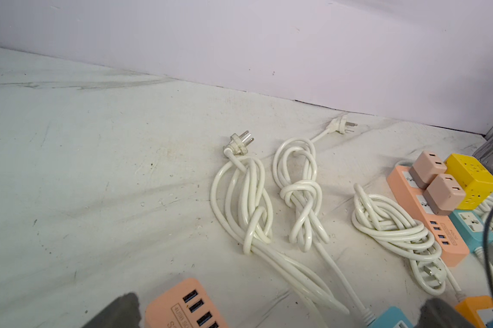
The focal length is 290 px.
Which way across the photo must the plug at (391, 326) be dragged so that it reaches the yellow cube socket? Answer right or left. Answer: Right.
In the wrist camera image, which vertical direction is the yellow cube socket from the plug? Reply with down or up. Answer: Up.
would the yellow cube socket travel farther from the camera or closer to it on its way to the plug? Answer: Closer.
